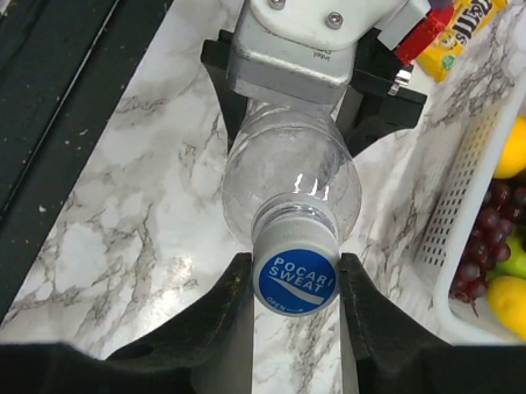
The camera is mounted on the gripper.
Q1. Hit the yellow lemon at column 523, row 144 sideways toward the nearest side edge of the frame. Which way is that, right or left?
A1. right

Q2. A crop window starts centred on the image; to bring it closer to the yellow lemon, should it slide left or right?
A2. right

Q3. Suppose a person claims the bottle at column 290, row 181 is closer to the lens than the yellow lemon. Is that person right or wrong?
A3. right

